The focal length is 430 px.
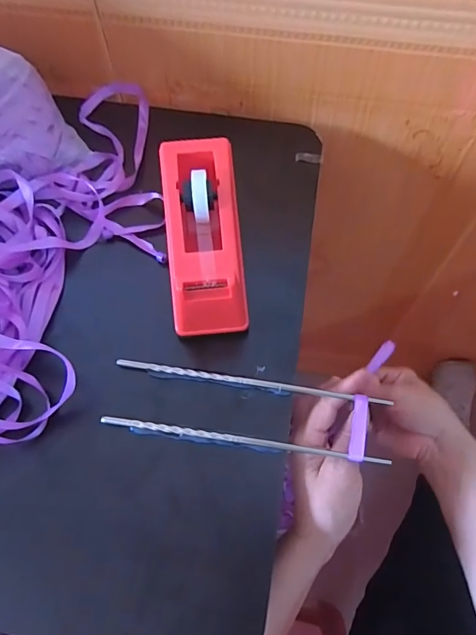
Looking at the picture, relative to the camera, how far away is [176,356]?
14.47 inches

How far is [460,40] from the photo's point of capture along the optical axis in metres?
0.430

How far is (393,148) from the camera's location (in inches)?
20.97

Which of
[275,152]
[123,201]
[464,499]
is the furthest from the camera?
[275,152]

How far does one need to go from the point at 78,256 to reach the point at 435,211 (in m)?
0.458

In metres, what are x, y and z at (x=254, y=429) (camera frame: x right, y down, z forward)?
(0.013, 0.092, 0.327)

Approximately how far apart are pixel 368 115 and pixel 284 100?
9.2 centimetres

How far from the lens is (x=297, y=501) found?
0.324 meters

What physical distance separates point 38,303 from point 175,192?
0.149 metres

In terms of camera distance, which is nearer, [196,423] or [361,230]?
[196,423]

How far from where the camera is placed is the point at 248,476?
307 mm

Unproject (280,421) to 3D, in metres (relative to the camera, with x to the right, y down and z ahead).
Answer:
(0.034, 0.087, 0.331)

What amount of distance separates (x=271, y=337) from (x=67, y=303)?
0.596 feet

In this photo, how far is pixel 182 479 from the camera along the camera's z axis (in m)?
0.306

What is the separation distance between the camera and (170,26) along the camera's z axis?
0.466 m

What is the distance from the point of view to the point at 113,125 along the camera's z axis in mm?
614

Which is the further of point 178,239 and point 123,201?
point 123,201

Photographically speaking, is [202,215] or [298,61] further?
[298,61]

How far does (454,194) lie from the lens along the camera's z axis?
1.872 ft

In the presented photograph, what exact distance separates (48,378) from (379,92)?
1.394 ft

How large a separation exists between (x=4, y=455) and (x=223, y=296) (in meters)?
0.210

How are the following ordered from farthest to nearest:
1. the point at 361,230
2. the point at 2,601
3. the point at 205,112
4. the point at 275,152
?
1. the point at 361,230
2. the point at 205,112
3. the point at 275,152
4. the point at 2,601

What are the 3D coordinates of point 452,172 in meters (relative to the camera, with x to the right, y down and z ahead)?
(0.260, -0.163, 0.546)
